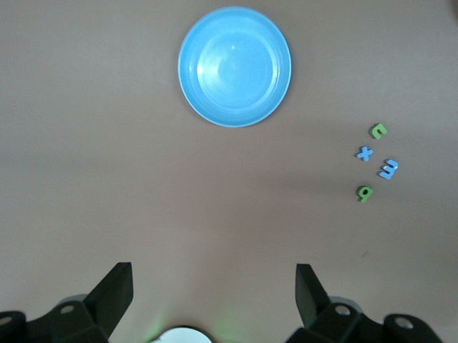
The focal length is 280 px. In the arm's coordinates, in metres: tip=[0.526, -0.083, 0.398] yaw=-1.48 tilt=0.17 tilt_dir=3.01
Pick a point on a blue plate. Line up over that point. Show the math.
Blue plate: pixel (234, 60)
Where the gripper would land: (233, 155)
Offset right in the picture ≈ 0.007 m
Offset up in the picture ≈ 0.177 m
Picture right, in the arm's axes = (cos(yaw), sin(yaw)) = (cos(-1.48), sin(-1.48)) = (0.091, -0.996)
Picture up, in the arm's axes = (-sin(yaw), cos(yaw)) = (0.996, 0.091)
Move = offset right · picture right + offset up · picture up = 0.007 · (0.091, -0.996) + 0.177 · (0.996, 0.091) = (0.177, 0.009) m
Goal = tip + move = (0.526, -0.083) + (0.177, 0.009) = (0.703, -0.074) m
Length of the move = √(0.177² + 0.009²) = 0.177 m
Lined up to begin with (within 0.02 m)? 0.177 ≥ 0.02, so no
